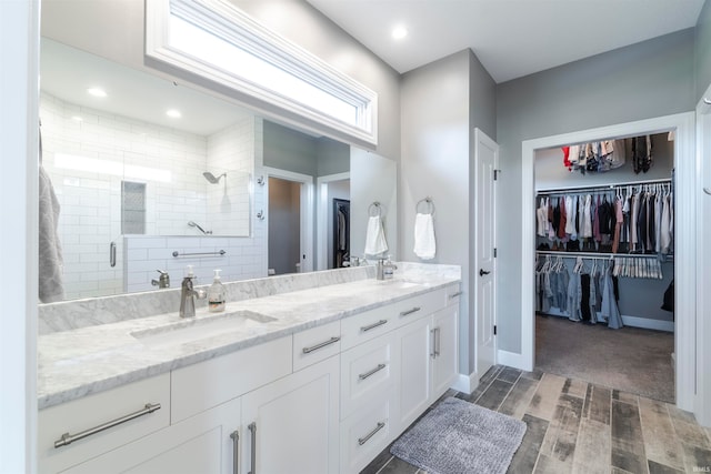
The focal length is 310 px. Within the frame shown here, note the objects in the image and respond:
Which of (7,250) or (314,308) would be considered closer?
(7,250)

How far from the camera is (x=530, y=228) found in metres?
2.80

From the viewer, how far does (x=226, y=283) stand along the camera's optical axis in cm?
159

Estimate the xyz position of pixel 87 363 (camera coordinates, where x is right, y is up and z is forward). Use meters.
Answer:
(-0.72, -0.34, 0.82)

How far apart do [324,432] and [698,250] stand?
260 cm

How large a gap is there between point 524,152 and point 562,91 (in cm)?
57

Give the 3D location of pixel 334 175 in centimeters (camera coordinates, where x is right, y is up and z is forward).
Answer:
(-15, 44, 224)

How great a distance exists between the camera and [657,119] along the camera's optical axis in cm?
227

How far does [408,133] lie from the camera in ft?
9.13

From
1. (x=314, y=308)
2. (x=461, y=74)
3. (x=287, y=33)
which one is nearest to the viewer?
(x=314, y=308)

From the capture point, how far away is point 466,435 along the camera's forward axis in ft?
6.18

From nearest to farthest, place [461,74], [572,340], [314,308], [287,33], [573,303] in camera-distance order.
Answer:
[314,308]
[287,33]
[461,74]
[572,340]
[573,303]

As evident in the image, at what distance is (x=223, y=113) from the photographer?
1577 mm

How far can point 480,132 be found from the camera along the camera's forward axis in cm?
258

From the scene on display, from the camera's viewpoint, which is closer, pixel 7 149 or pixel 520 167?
pixel 7 149

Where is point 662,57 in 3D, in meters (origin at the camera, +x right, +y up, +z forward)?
(2.27, 1.33, 2.27)

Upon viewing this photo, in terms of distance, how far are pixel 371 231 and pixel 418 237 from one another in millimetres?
406

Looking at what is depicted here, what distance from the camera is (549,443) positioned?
6.03 ft

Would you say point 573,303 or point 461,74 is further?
point 573,303

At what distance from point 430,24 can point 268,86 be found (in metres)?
1.28

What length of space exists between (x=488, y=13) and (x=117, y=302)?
2.69 metres

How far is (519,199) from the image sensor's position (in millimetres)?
2850

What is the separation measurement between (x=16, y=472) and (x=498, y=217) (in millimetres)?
3184
